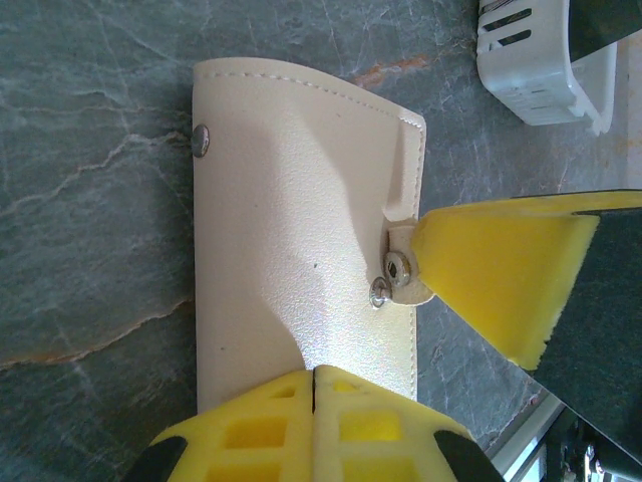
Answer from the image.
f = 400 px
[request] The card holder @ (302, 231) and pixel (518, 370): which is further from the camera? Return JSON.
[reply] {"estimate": "pixel (518, 370)"}
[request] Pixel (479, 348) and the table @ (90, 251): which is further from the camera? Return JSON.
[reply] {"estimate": "pixel (479, 348)"}
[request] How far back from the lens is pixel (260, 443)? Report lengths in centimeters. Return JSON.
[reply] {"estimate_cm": 7.0}
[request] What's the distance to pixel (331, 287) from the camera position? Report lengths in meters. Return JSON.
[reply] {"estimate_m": 0.094}
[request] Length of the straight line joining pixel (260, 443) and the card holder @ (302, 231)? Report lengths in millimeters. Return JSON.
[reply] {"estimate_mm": 42}
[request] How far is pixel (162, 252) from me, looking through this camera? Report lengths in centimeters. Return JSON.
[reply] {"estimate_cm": 8.6}
